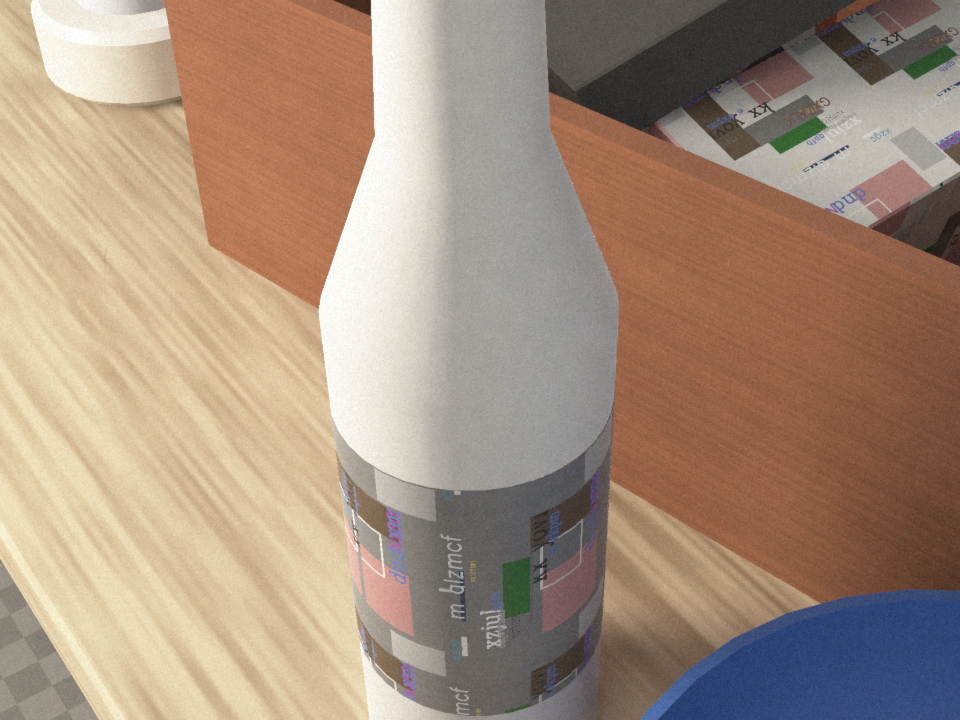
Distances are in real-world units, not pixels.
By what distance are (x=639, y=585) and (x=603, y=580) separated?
0.08m

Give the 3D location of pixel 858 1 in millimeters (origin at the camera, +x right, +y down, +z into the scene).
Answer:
(155, -147, 587)

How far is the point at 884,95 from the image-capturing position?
1.405 feet

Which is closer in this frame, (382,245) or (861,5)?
(382,245)

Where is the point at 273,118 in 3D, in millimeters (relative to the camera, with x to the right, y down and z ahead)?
(-67, -78, 460)

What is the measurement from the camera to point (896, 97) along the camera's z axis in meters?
0.43

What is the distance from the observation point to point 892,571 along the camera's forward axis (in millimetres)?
375

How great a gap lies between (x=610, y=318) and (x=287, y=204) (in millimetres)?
228

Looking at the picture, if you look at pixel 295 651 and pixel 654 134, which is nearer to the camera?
pixel 295 651

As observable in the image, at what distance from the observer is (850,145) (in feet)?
1.37

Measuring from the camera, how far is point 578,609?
1.048ft

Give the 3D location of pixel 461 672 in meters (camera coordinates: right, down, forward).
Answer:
(-0.004, 0.069, 0.318)

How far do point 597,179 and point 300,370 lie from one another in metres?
0.15

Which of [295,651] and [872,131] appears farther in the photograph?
[872,131]

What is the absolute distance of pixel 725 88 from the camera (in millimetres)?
427

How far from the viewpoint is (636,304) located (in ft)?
1.27

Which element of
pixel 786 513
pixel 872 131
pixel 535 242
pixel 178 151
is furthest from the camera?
pixel 178 151

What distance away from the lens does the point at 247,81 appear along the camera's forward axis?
1.508 ft

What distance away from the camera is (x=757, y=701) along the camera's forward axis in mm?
327

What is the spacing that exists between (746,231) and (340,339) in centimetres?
12.1

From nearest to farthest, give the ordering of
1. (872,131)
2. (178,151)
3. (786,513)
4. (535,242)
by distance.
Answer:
(535,242)
(786,513)
(872,131)
(178,151)

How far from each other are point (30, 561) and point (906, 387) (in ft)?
0.83

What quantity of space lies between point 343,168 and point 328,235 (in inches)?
1.30
